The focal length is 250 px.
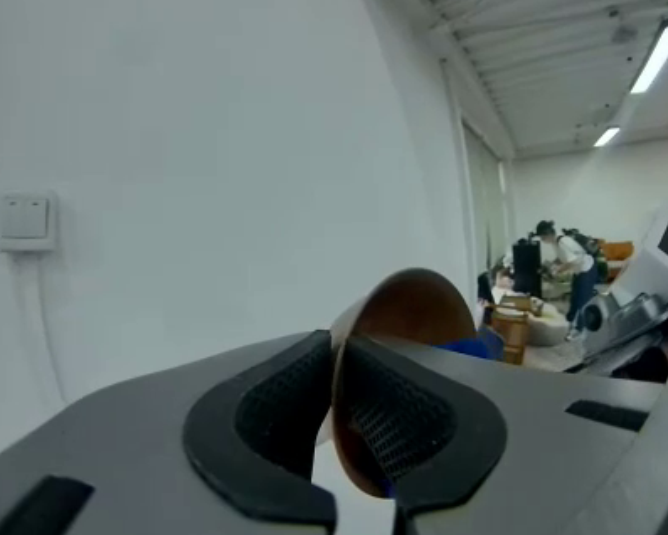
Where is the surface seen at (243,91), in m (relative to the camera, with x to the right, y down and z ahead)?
(-0.198, -0.368, 0.439)

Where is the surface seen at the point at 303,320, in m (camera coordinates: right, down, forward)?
(-0.072, 0.129, 0.623)

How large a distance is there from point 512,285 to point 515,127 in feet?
8.069

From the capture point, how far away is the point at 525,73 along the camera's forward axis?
1.667 metres

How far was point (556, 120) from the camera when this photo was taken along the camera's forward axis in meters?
2.687

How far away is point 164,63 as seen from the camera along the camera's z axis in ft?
1.034

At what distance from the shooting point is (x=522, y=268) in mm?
3186

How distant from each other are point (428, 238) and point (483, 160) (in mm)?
2864

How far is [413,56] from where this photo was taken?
3.431ft

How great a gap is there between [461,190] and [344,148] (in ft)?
3.994

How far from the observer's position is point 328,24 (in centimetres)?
58.7

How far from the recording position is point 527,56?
1407 millimetres

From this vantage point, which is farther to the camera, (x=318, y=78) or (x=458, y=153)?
(x=458, y=153)

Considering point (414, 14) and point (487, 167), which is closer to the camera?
point (414, 14)

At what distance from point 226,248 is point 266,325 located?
0.190 m

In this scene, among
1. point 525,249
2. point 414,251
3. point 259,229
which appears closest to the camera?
point 259,229

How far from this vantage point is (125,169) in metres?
0.319
